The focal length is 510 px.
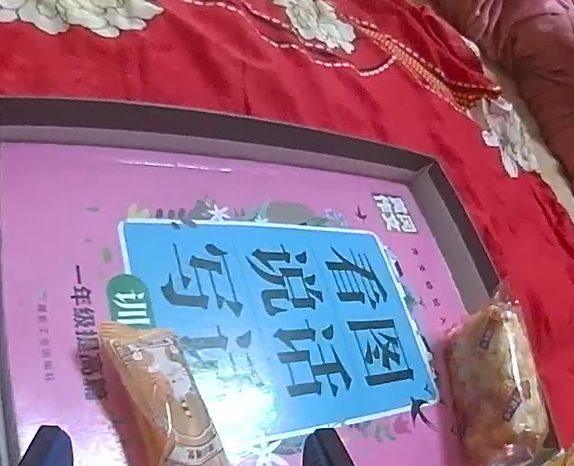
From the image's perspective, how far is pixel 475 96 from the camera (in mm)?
540

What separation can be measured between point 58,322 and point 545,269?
0.428 meters

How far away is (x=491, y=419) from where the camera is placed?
0.251 metres

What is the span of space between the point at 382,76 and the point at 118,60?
26.1cm

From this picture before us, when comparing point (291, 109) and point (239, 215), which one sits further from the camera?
point (291, 109)

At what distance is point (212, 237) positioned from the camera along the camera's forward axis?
257 millimetres

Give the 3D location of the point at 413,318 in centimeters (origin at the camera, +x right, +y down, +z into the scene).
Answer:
(7.8, 5.0, 30.3)

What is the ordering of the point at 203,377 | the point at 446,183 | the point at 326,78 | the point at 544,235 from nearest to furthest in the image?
the point at 203,377, the point at 446,183, the point at 326,78, the point at 544,235

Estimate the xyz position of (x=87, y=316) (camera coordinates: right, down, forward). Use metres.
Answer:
(-0.082, 0.034, 0.197)

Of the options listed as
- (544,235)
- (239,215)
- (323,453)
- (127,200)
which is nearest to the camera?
(323,453)

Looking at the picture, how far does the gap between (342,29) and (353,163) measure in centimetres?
20.5

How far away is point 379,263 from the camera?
315 millimetres

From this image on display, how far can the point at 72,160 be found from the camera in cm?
23.9

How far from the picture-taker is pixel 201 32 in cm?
34.6

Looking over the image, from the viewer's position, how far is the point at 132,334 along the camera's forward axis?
18.8cm

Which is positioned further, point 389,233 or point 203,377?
point 389,233

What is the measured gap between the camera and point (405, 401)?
0.859 ft

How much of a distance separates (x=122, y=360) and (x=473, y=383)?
0.650 feet

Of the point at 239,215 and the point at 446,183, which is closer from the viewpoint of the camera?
the point at 239,215

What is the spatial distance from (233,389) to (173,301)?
4.8cm

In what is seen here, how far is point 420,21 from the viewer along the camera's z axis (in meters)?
0.551

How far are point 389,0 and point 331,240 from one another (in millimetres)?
406

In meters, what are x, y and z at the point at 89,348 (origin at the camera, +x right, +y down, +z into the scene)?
(-0.079, 0.046, 0.190)
